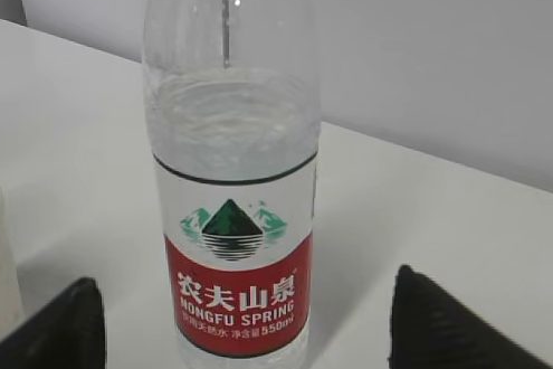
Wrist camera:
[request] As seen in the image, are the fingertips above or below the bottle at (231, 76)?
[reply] below
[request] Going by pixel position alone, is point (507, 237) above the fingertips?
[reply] yes
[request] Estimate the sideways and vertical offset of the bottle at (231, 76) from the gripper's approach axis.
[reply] left: 0.003 m; up: 0.035 m
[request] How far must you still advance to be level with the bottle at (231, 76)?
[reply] around 0.076 m
